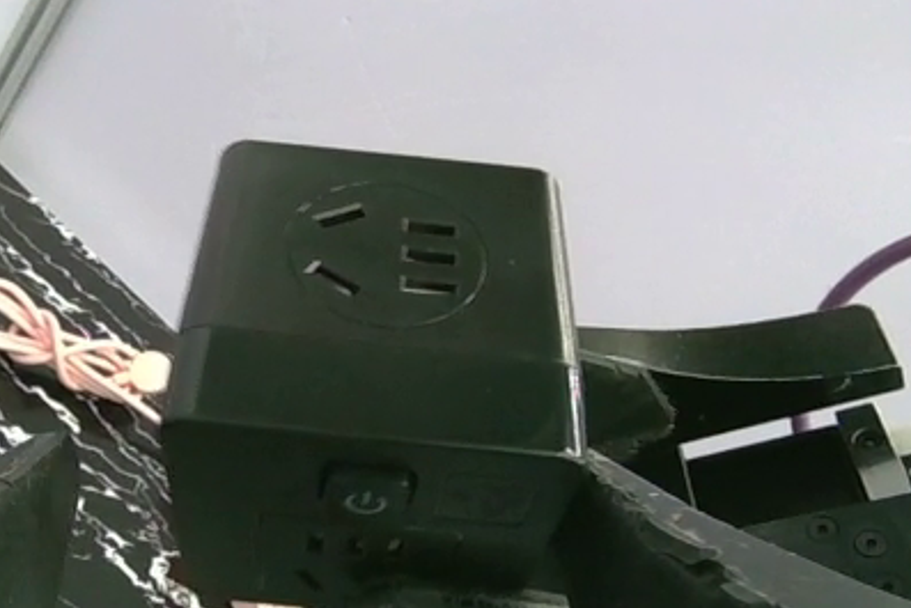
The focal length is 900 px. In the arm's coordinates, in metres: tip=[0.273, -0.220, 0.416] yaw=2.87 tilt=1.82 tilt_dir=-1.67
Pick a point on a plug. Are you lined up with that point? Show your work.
Plug: pixel (375, 409)
Going straight down, the gripper lands at: (313, 470)
Gap right in the picture: about -0.007 m, ignoring height (the point only appears right of the landing spot because of the viewpoint)
Gap up in the picture: about -0.019 m, ignoring height (the point only appears above the landing spot because of the viewpoint)
Picture right, in the arm's axes = (cos(yaw), sin(yaw)) = (cos(2.87), sin(2.87)) = (-0.963, 0.268)
Picture up, in the arm's axes = (-sin(yaw), cos(yaw)) = (-0.268, -0.963)
Move = gap right * picture right + gap up * picture up = -0.007 * (-0.963, 0.268) + (-0.019) * (-0.268, -0.963) = (0.012, 0.016) m
New position = tip + move = (0.273, -0.220) + (0.012, 0.016) = (0.285, -0.204) m
Length of the move = sqrt(0.012^2 + 0.016^2) = 0.02000 m
Lined up (within 0.02 m)? 0.02000 >= 0.02, so no
